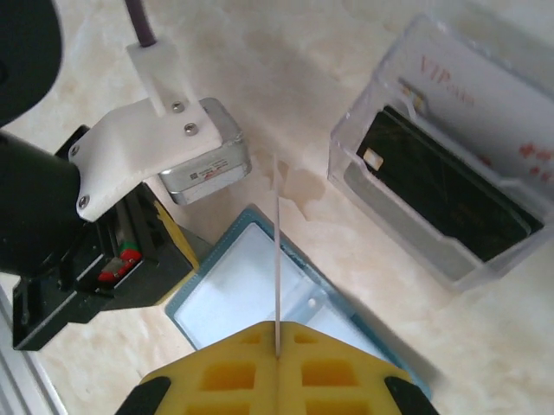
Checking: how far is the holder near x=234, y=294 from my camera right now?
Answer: 0.232 meters
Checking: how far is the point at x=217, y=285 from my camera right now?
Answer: 0.239 meters
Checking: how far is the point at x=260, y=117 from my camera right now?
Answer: 0.245 meters
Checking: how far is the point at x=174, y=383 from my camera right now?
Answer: 0.062 meters
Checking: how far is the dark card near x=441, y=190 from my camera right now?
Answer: 0.162 meters
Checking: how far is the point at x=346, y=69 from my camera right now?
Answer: 0.225 meters
